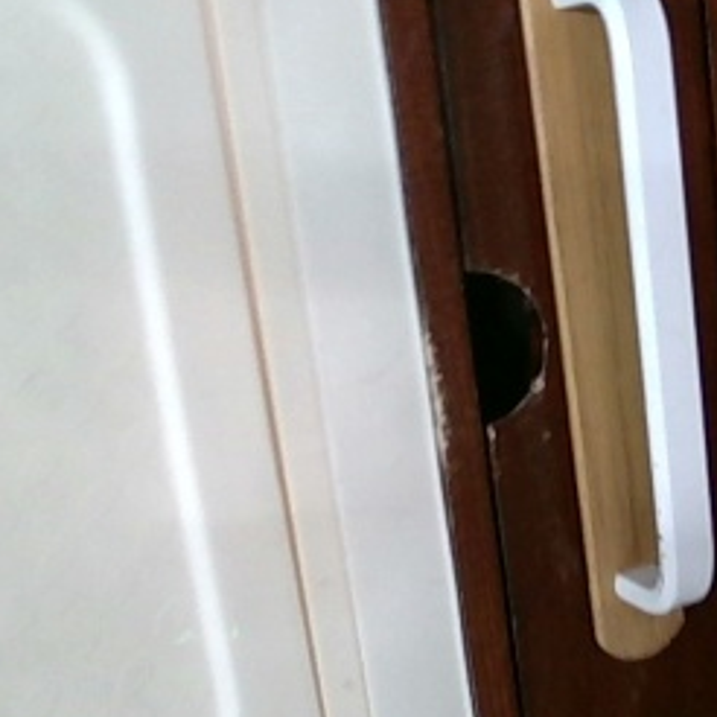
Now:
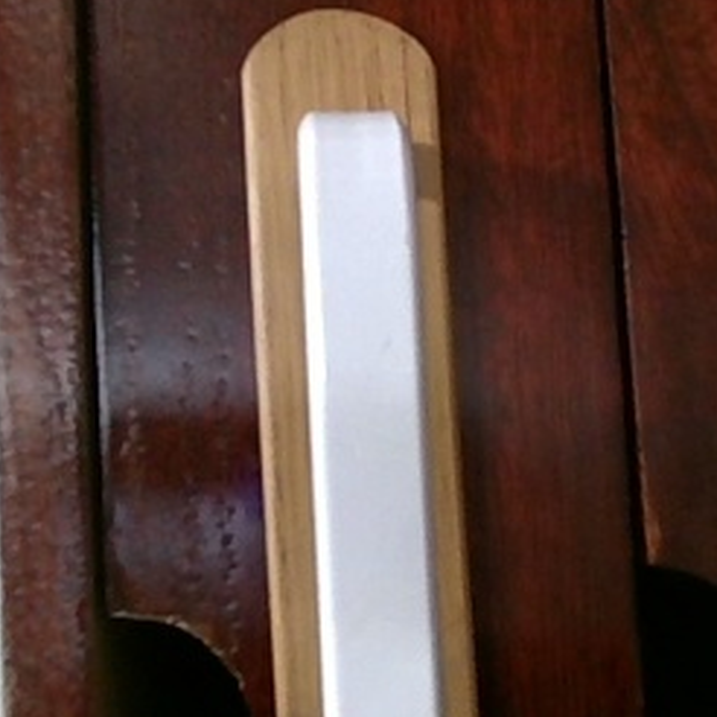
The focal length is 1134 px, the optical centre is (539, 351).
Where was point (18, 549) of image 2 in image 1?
[417, 238]
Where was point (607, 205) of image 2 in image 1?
[701, 17]
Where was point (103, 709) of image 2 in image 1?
[467, 326]
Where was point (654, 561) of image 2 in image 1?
out of view
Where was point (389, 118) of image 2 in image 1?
out of view
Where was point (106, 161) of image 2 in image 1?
out of view
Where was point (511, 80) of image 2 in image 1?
out of view
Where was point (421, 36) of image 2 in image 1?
out of view
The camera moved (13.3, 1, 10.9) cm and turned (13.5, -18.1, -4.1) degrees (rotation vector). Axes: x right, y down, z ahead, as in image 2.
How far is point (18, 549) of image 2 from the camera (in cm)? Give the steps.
Same point in image 1: (417, 238)
Lens distortion: small
With the camera's turn undone = (417, 238) rotated by (-13.5, 18.1, 4.1) degrees = (780, 514)
Shift in x = 780 - 18 = 762 px
Pixels from centre = 780 - 539 = 241 px
Depth = (focal length * move right - pixels from centre * move ahead) / shift = (1134 * 13.3 - 241 * 10.9) / 762 = (15082.2 - 2626.9) / 762 = 12455.3 / 762 = 16.3 cm
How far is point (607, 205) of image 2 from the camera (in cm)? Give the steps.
Same point in image 1: (701, 17)
Lens distortion: small
With the camera's turn undone = (701, 17) rotated by (-13.5, 18.1, 4.1) degrees = (1100, 302)
Shift in x = 1100 - 607 = 493 px
Pixels from centre = 1100 - 539 = 561 px
Depth = (focal length * move right - pixels from centre * move ahead) / shift = (1134 * 13.3 - 561 * 10.9) / 493 = (15082.2 - 6114.9) / 493 = 8967.3 / 493 = 18.2 cm
